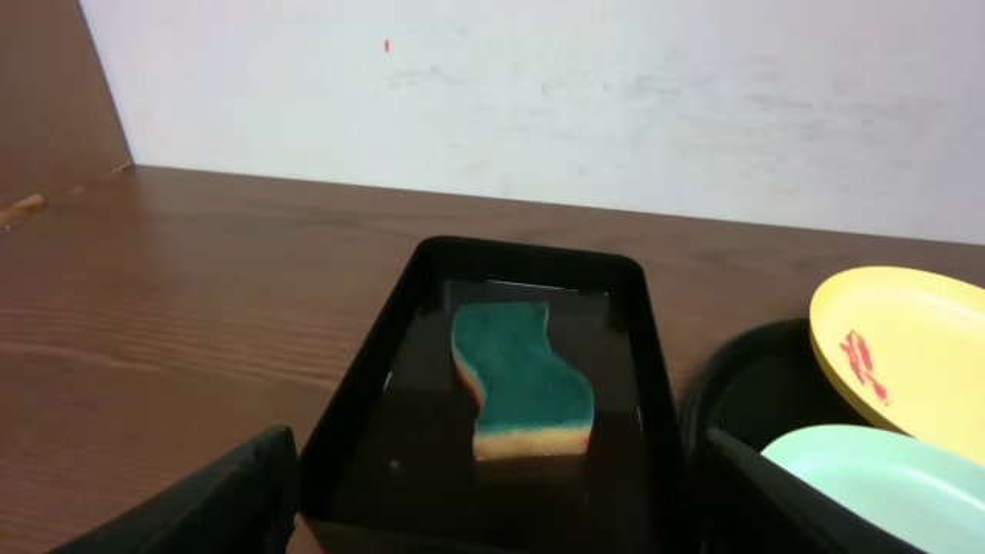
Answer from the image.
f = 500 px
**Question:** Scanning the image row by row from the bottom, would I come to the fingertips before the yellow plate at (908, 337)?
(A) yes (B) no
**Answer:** (A) yes

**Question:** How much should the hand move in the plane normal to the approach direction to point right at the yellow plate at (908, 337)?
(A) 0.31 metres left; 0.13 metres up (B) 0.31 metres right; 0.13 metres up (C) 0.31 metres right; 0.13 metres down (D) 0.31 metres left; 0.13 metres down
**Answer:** (C) 0.31 metres right; 0.13 metres down

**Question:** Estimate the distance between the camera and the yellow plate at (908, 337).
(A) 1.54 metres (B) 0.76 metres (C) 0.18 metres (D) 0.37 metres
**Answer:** (D) 0.37 metres

